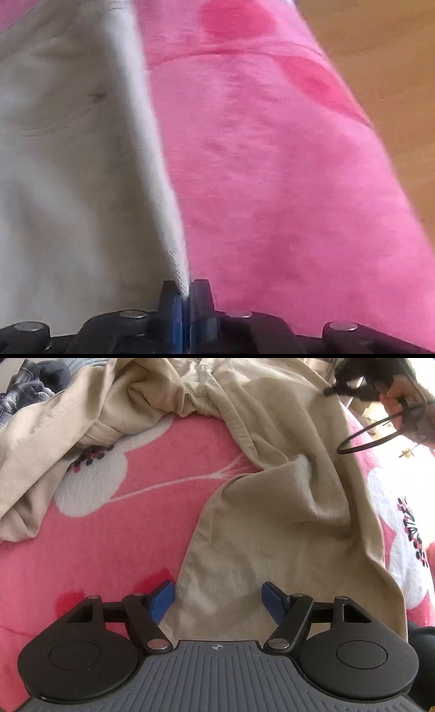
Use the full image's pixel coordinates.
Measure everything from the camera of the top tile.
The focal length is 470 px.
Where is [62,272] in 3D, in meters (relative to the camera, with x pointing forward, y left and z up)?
(0.180, 0.061, -0.038)

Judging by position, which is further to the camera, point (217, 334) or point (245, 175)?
point (245, 175)

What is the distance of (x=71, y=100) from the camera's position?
24.2cm

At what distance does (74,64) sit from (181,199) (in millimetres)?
111

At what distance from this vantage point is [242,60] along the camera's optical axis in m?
0.244

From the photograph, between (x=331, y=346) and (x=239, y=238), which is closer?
(x=331, y=346)

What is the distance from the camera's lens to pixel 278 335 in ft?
0.289

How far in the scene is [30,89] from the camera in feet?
0.852

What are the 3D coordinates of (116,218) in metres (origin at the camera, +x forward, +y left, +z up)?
(0.181, 0.038, -0.016)

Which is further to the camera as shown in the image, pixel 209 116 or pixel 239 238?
pixel 209 116

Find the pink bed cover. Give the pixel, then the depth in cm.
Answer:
(255, 123), 21.8 cm

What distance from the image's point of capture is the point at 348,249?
7.01 inches

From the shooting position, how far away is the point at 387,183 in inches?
7.90

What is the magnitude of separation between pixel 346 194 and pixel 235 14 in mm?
136

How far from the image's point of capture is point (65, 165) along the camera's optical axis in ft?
0.713

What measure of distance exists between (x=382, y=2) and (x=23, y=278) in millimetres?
940

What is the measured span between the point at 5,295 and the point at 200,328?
0.123 m

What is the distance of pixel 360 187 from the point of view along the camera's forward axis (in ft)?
0.632
